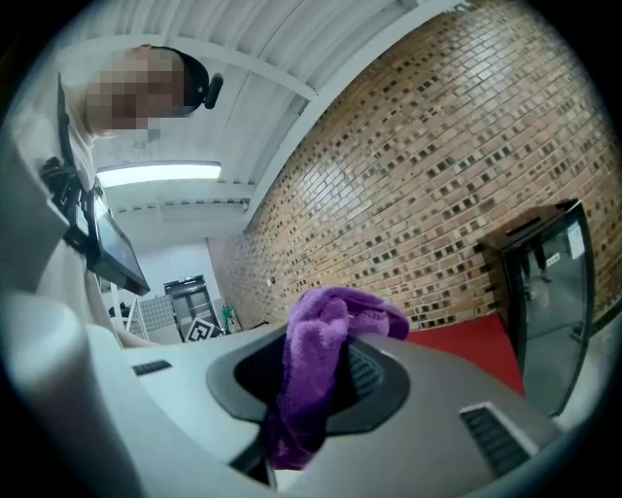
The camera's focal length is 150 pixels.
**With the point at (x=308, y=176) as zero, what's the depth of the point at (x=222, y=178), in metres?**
About 0.52m.

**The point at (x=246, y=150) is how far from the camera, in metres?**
The camera is 1.58m from the point at (x=246, y=150).

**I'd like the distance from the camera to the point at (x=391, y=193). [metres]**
Somewhere near 0.83m.

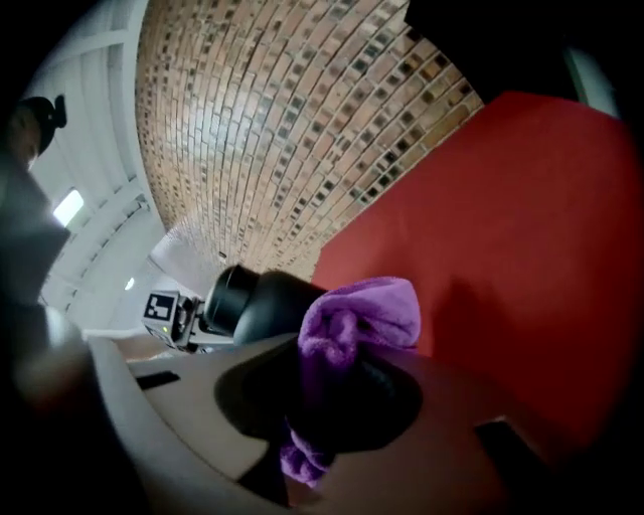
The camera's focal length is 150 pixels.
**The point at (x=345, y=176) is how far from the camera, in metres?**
The camera is 0.64m from the point at (x=345, y=176).

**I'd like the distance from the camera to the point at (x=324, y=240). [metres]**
Somewhere near 1.01m.

